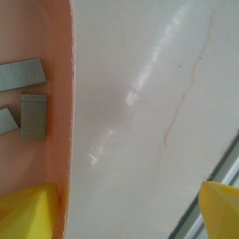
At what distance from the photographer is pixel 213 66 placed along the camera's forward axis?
0.451ft

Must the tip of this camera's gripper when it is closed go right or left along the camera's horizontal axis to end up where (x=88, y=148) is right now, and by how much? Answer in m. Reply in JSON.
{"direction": "left", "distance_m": 0.025}

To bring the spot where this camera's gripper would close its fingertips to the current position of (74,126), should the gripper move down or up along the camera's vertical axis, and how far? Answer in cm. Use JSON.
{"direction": "up", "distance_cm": 3.0}

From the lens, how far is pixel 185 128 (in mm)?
147

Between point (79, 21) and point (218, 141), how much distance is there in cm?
14.0

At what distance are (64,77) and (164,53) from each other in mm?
63

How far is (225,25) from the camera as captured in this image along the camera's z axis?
5.11 inches

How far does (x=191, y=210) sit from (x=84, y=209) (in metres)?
0.103

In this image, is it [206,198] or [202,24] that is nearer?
[206,198]

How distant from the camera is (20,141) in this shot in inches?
4.38

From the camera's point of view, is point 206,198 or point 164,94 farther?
point 164,94

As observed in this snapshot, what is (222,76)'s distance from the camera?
14.3cm

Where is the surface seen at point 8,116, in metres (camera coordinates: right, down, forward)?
(-0.059, -0.001, 0.105)

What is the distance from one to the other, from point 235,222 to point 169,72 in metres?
0.093

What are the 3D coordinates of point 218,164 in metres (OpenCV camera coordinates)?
(0.089, 0.041, 0.172)

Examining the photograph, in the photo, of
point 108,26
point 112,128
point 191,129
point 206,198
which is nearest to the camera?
point 206,198

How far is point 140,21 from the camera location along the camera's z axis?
0.369ft

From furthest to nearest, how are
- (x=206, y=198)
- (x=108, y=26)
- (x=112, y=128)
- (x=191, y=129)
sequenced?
(x=191, y=129), (x=112, y=128), (x=108, y=26), (x=206, y=198)

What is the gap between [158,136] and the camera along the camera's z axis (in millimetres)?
142

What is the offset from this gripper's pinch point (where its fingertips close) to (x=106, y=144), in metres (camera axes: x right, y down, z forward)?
(-0.013, -0.018, 0.037)

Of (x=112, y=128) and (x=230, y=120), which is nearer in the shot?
(x=112, y=128)

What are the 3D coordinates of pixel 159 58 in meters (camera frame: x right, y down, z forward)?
(0.025, -0.039, 0.123)

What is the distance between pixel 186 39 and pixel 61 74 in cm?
8.1

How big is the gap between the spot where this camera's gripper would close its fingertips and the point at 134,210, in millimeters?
75

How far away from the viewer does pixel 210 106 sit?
0.148 m

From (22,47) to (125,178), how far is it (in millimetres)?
106

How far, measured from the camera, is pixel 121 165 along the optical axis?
0.140 metres
